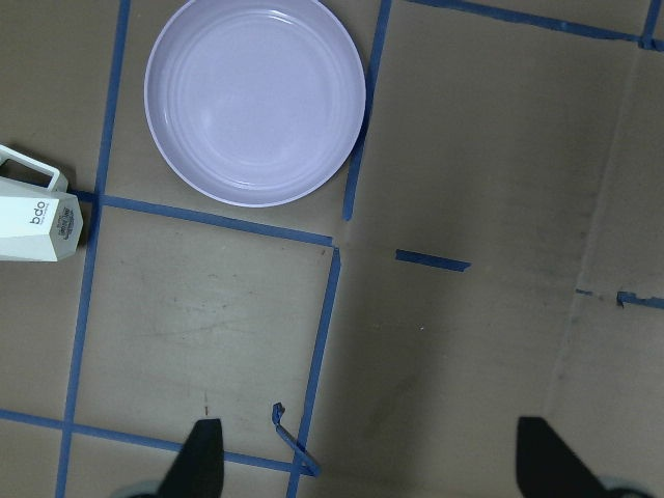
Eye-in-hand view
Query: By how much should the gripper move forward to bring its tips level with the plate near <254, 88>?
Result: Something like 31.1 cm.
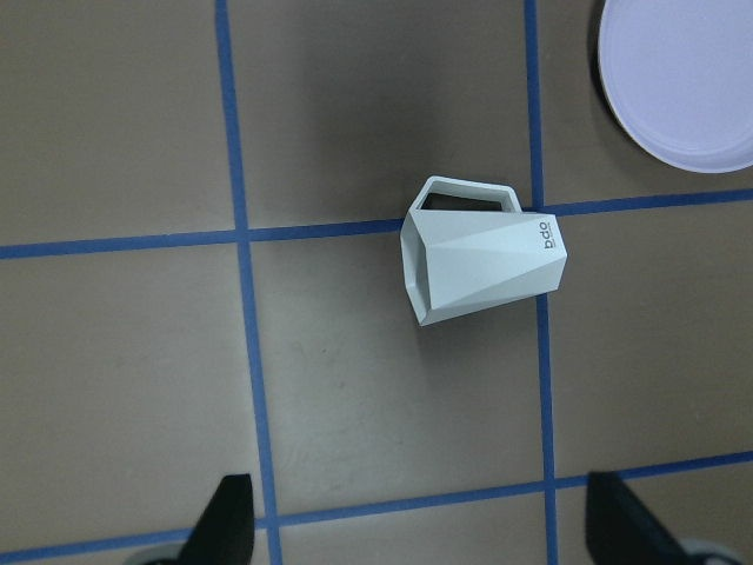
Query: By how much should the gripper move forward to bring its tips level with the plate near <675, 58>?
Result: Something like 30.3 cm.
